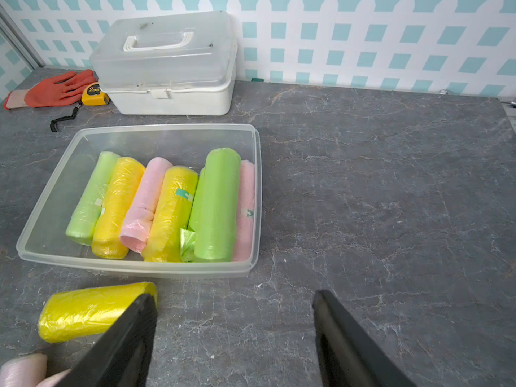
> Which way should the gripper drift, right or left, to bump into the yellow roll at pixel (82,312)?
Left.
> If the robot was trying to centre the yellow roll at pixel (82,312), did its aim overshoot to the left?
No.
